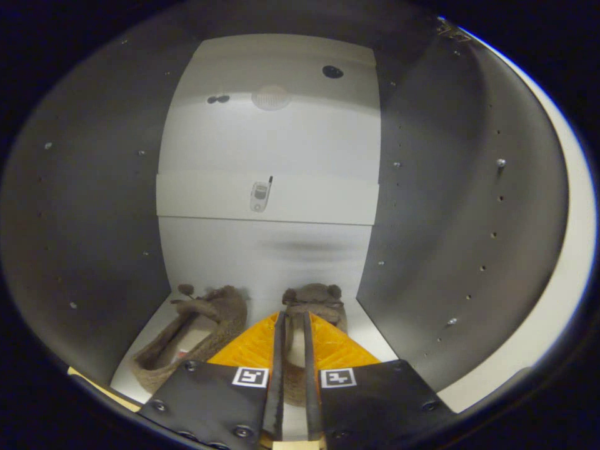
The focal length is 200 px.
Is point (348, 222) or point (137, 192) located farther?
point (348, 222)

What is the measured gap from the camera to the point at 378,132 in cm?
29.5

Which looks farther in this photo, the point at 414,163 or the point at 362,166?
the point at 362,166

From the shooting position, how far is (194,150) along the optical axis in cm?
27.3

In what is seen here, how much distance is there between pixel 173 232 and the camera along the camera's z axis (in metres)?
0.305

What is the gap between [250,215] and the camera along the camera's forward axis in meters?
0.319

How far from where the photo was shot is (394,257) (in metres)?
0.265

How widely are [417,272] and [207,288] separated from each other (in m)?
0.344

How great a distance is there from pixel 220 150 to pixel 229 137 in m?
0.028

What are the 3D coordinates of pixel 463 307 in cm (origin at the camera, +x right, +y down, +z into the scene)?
(15.0, 8.4, 12.7)

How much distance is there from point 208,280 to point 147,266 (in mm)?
117

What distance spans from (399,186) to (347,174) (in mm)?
87

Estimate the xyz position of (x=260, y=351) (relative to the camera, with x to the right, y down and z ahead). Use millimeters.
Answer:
(-22, 80, 91)

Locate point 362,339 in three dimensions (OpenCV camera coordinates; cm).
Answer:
(9.4, 19.7, 25.4)

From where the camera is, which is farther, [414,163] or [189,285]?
[189,285]

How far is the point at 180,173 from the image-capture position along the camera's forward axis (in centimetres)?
28.1

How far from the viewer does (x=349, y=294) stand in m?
0.370

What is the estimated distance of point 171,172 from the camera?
277mm

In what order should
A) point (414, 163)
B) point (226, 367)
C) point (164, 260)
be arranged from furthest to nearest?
point (164, 260), point (414, 163), point (226, 367)

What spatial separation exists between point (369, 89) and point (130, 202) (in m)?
0.434

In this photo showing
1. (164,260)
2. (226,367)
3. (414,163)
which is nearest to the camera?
(226,367)

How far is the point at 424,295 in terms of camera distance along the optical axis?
190 millimetres

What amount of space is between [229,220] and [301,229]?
11.9 centimetres
